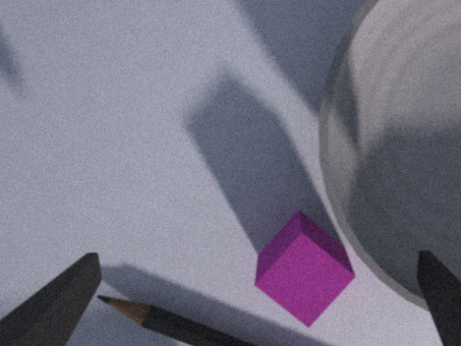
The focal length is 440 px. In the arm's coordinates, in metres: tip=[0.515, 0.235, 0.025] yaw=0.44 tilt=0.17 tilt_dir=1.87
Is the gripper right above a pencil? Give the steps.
Pencil: pixel (204, 337)
Spot straight below the gripper: (263, 231)
Offset right in the image ≈ -0.023 m
Offset up in the image ≈ -0.040 m
Image right, in the arm's axes = (cos(yaw), sin(yaw)) = (cos(0.44), sin(0.44)) = (0.905, 0.426)
Image up, in the arm's axes = (-sin(yaw), cos(yaw)) = (-0.426, 0.905)
Move = offset right · image right + offset up · image up = -0.023 · (0.905, 0.426) + (-0.040) · (-0.426, 0.905) = (-0.004, -0.046) m
New position = tip + move = (0.515, 0.235) + (-0.004, -0.046) = (0.511, 0.189) m
Distance to move = √((-0.004)² + (-0.046)²) = 0.046 m
Lined up (within 0.02 m)? 0.046 ≥ 0.02, so no
